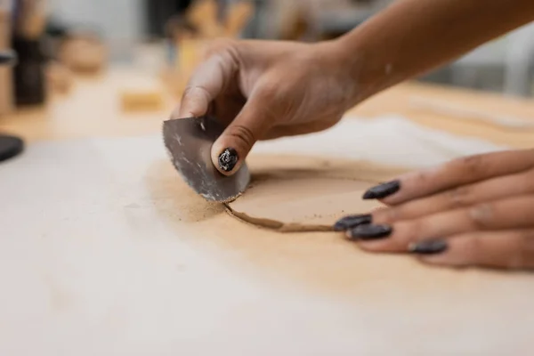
- Seen from the camera, which is farther off, pixel (95,274) or the pottery tool at (198,158)? Answer in JSON.
- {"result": "pottery tool at (198,158)"}
- Compute the norm of the vector from pixel (237,257) to the pottery tool at (198,158). In cm, please. Answer in JSON.
- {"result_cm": 9.9}
- Between pixel (432,296) and pixel (430,62), which is at greater depth? Answer in JSON.
- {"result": "pixel (430,62)"}
- How far into the scene is pixel (237,257), counting from the camera? In cm, please. Answer in JSON.
- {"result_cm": 54.0}
- Please compute the straight-line distance between pixel (432,296) and pixel (95,274). In cm, please. Answer in JSON.
- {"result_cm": 21.3}
